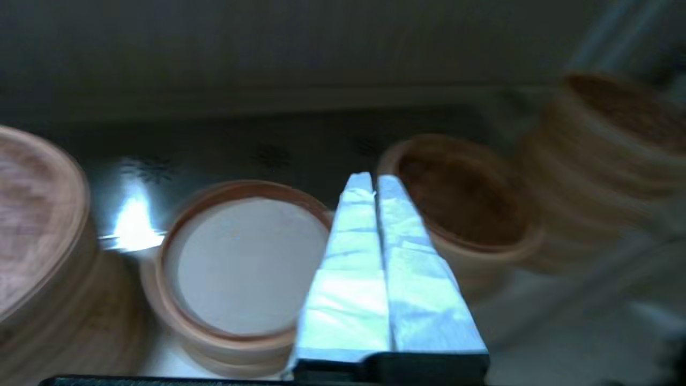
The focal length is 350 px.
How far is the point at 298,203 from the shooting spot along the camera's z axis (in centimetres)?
55.3

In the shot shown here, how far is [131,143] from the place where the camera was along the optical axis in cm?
73.6

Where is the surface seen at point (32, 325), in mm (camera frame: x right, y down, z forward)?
(-252, 103, 279)

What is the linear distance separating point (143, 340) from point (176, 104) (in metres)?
0.522

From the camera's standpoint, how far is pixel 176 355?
1.667 ft

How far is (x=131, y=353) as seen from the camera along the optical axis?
470 mm

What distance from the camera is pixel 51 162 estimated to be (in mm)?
343

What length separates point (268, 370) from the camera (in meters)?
0.502

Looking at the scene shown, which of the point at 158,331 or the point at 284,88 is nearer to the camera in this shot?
the point at 158,331

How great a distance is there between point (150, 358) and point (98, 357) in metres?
0.125

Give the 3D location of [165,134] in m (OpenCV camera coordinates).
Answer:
(-0.396, -0.143, 0.766)

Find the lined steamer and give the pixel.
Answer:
(241, 268)

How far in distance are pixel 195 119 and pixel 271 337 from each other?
585mm

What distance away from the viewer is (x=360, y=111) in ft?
3.015

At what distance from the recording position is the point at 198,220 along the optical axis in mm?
500

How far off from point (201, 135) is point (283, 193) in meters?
0.357
